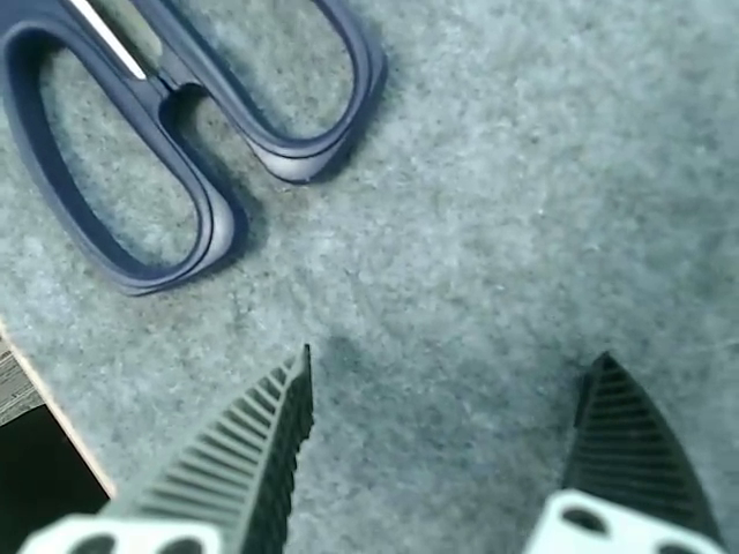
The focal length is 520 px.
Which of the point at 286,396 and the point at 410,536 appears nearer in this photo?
the point at 286,396

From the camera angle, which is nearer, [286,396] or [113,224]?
[286,396]

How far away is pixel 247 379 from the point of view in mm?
125

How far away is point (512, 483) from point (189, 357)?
81 millimetres

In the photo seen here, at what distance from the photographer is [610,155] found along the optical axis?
108mm

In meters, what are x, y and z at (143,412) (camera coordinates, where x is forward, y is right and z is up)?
(0.129, -0.055, -0.033)

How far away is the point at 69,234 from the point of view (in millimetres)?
115

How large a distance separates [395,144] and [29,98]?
8.2 centimetres

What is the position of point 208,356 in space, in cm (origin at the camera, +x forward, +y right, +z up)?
(12.5, -3.8, -1.9)

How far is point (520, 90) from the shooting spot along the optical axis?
0.108 meters

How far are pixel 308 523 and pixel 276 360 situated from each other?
4.1cm

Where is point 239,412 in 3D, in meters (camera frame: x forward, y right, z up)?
(0.094, -0.023, -0.024)

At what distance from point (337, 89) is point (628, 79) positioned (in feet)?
0.194

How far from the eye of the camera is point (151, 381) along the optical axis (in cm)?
12.7

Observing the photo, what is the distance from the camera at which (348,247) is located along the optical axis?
0.116 meters

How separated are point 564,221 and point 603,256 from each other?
0.037ft

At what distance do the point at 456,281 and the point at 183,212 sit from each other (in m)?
0.064

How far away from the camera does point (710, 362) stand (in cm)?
11.1

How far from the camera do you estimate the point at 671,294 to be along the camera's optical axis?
0.110 meters

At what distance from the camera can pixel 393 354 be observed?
11.9cm
